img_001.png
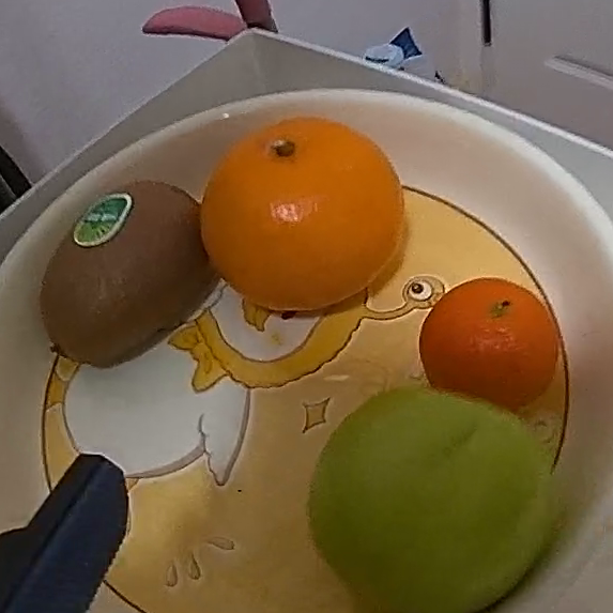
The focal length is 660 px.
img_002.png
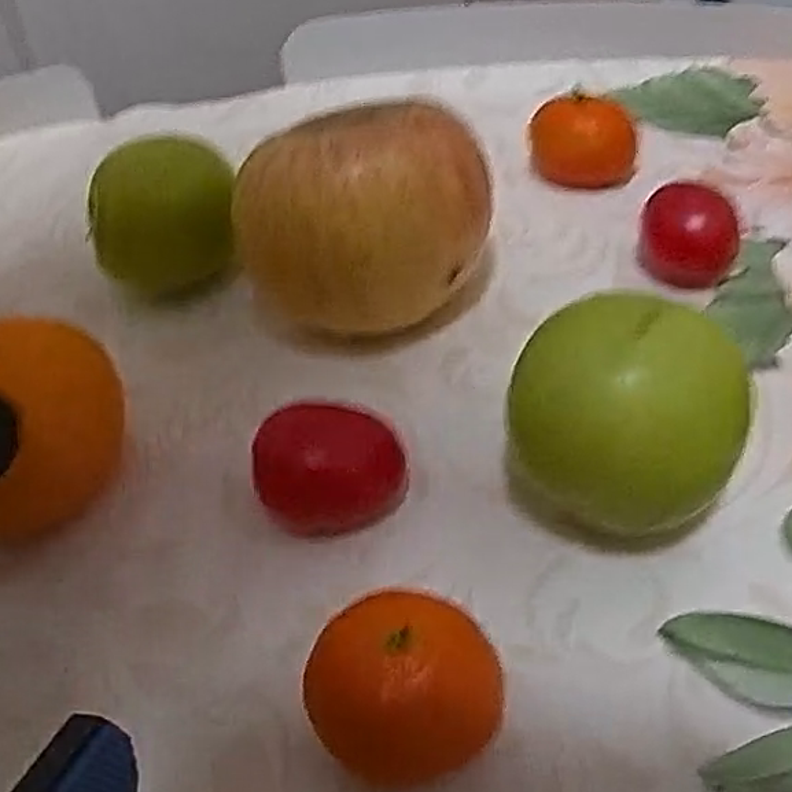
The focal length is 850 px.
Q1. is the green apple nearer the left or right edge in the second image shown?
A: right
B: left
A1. A

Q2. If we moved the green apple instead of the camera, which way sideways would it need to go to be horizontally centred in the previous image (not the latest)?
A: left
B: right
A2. A

